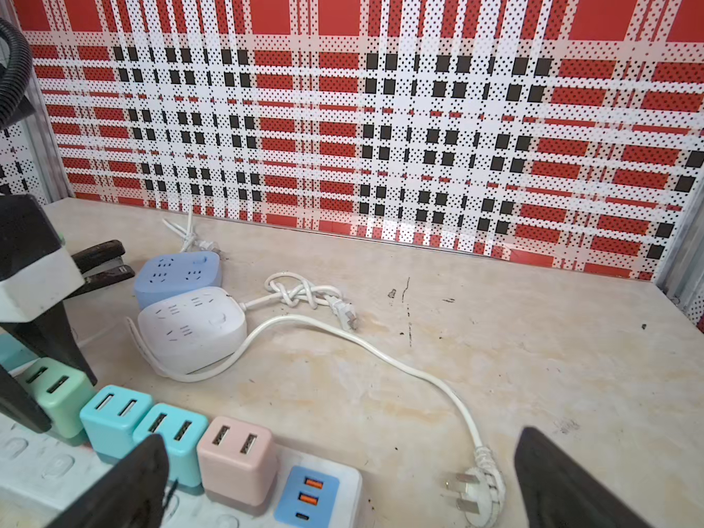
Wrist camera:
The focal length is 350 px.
| jaw tip to the white socket block at (193, 328) distance | 30.8 cm. |
